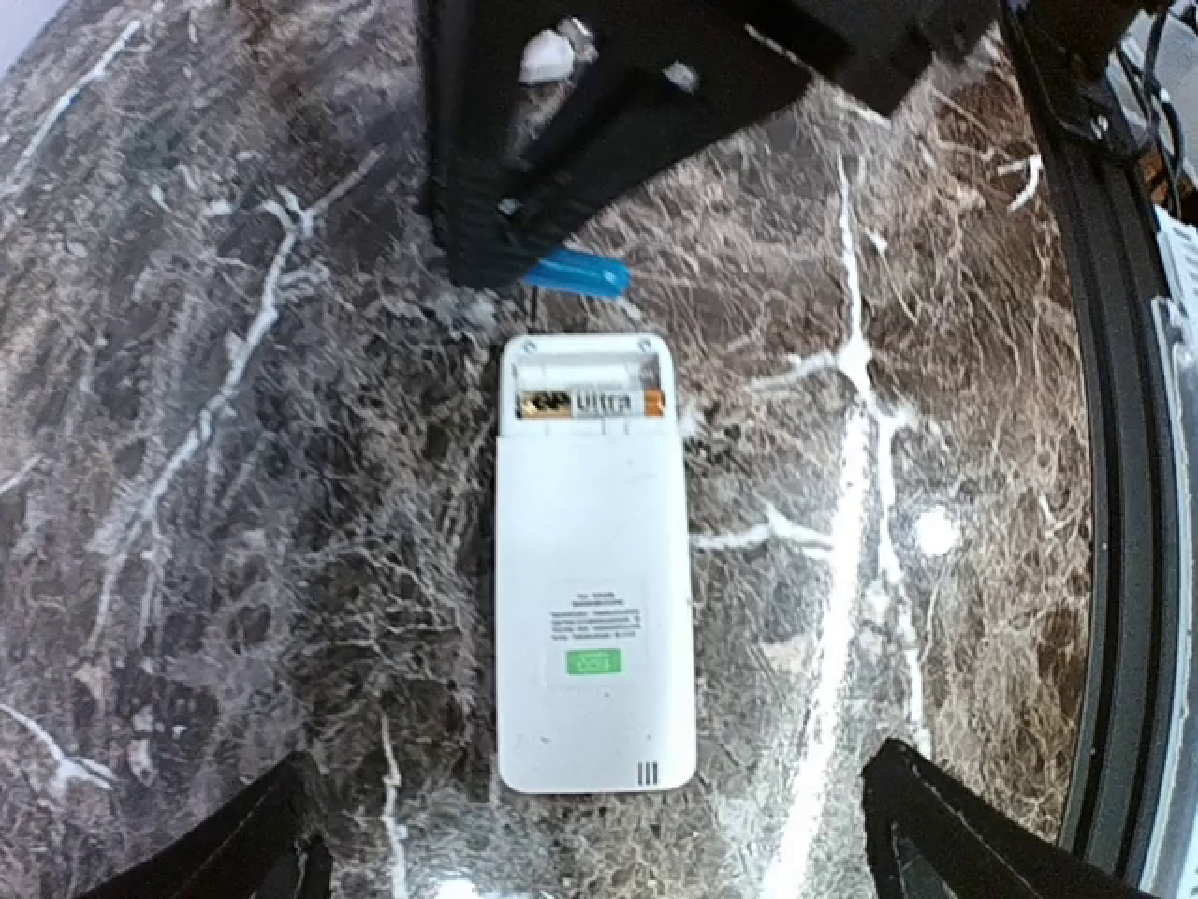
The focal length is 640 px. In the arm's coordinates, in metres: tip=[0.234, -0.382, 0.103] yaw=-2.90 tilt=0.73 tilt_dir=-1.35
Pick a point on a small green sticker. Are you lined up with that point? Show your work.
Small green sticker: pixel (581, 660)
Where the gripper would land if lowered vertically: (592, 737)
Gap right in the image ≈ -0.003 m
Gap up in the image ≈ 0.021 m
Image right, in the arm's axes = (cos(yaw), sin(yaw)) = (cos(-2.90), sin(-2.90)) = (-0.971, -0.239)
Image up, in the arm's axes = (-sin(yaw), cos(yaw)) = (0.239, -0.971)
Move = gap right × image right + gap up × image up = -0.003 × (-0.971, -0.239) + 0.021 × (0.239, -0.971) = (0.008, -0.020) m
Goal = tip + move = (0.234, -0.382) + (0.008, -0.020) = (0.242, -0.402) m
Length of the move = √(0.008² + (-0.020)²) = 0.022 m
Lined up (within 0.02 m)? 0.022 ≥ 0.02, so no
